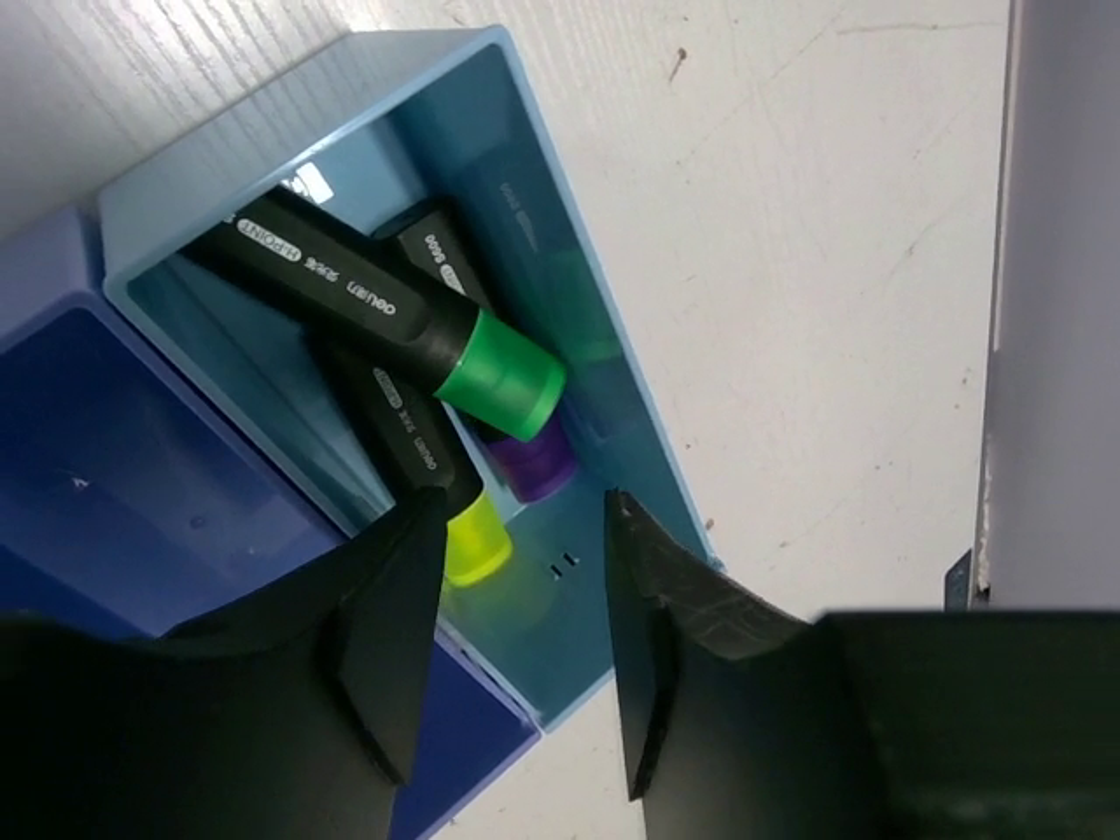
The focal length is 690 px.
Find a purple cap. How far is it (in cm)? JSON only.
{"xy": [534, 468], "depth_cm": 23.1}
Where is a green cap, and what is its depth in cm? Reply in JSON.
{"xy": [508, 380], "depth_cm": 18.6}
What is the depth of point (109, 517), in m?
0.178
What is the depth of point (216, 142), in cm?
13.4
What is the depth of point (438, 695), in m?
0.218
